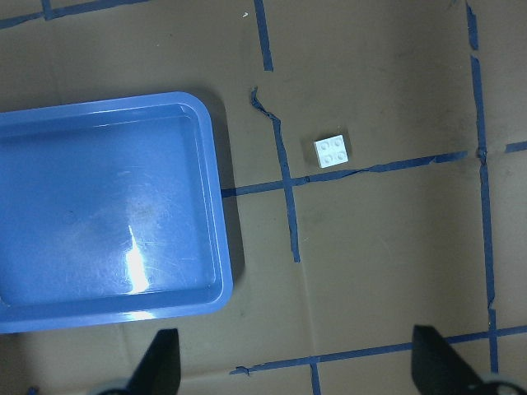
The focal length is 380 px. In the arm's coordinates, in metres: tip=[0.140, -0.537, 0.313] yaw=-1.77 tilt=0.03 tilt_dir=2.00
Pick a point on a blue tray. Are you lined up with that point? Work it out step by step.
Blue tray: at (112, 226)
Where the gripper would land: (281, 216)
Gap right in the picture ≈ -0.213 m
Gap up in the picture ≈ -0.010 m
Picture right, in the arm's axes = (cos(yaw), sin(yaw)) = (cos(-1.77), sin(-1.77)) = (-0.198, -0.980)
Picture up, in the arm's axes = (-sin(yaw), cos(yaw)) = (0.980, -0.198)
Move = gap right · picture right + gap up · picture up = -0.213 · (-0.198, -0.980) + (-0.010) · (0.980, -0.198) = (0.032, 0.211) m
Goal = tip + move = (0.140, -0.537) + (0.032, 0.211) = (0.172, -0.326) m
Length of the move = √(0.032² + 0.211²) = 0.213 m
Lined up (within 0.02 m)? 0.213 ≥ 0.02, so no
